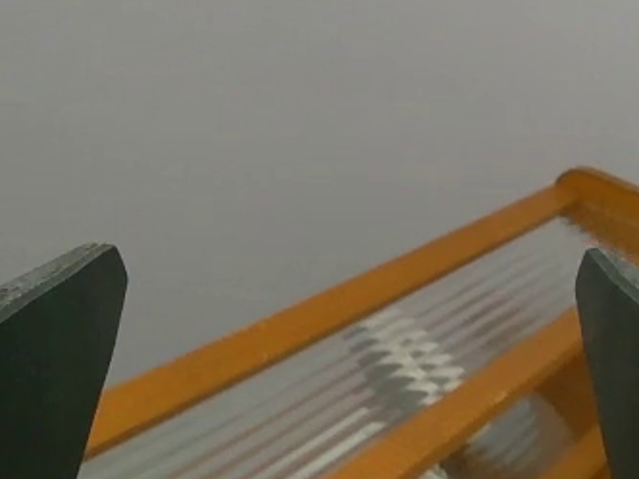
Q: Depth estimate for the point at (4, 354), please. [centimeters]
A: ~11.0cm.
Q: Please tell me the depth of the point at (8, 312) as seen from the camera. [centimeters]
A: ~11.3cm.
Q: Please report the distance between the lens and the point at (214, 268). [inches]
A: ~25.9in.
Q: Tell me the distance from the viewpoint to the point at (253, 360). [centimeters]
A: ~36.7cm.
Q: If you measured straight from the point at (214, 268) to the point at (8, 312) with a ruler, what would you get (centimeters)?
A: ~54.6cm.
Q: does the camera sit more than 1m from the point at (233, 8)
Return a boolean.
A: False
